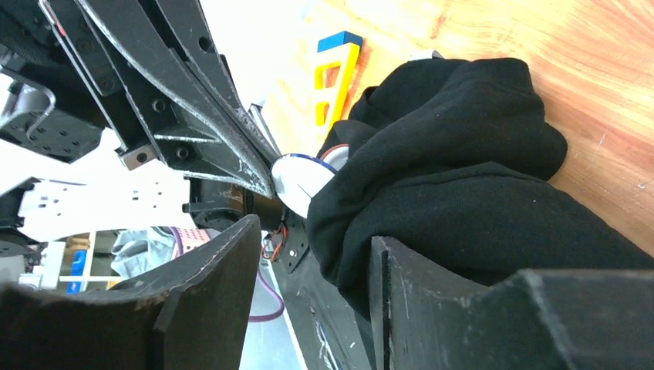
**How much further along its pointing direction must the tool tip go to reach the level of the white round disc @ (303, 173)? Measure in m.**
That'd be 0.011 m.

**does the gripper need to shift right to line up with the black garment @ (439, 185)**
Yes

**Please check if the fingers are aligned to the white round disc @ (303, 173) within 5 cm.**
Yes

